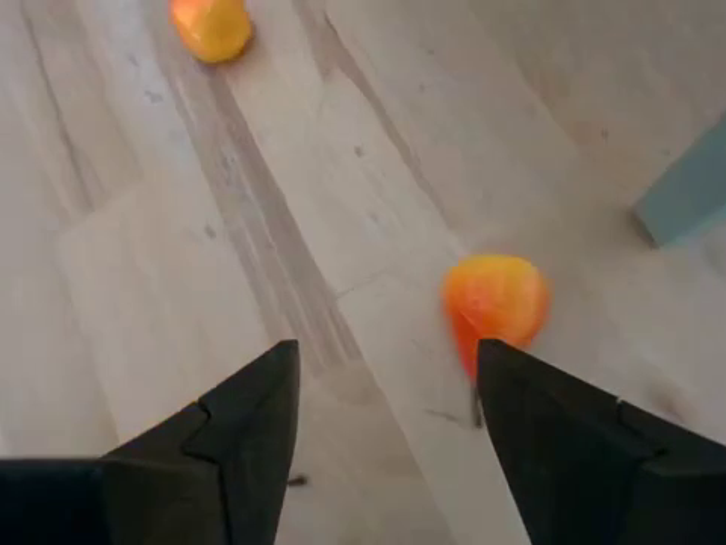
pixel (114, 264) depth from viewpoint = 18 centimeters
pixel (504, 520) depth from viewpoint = 14 centimeters
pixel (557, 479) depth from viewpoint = 8 centimeters
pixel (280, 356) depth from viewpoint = 9 centimeters
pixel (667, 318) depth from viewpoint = 15 centimeters
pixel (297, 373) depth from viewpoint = 10 centimeters
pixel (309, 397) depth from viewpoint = 16 centimeters
